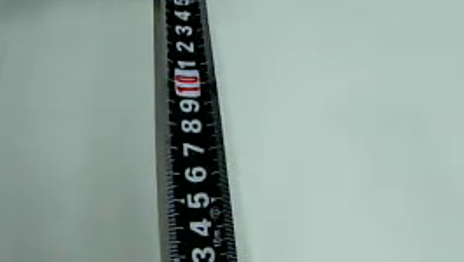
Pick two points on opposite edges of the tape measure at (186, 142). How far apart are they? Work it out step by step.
True size ~ 2.1 cm
Endpoints: (165, 144), (223, 140)
Size in pixels = sqrt((223 - 165)**2 + (144 - 140)**2) = 58 px
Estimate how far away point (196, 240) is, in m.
0.117
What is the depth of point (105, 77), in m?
0.171
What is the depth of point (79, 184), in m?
0.150
